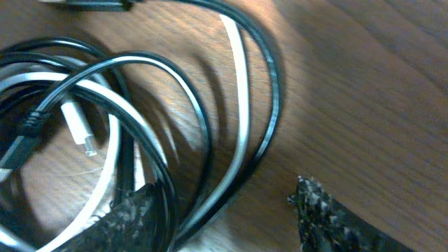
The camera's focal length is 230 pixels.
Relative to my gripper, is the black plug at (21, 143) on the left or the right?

Left.

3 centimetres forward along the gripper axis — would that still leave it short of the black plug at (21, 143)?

No.

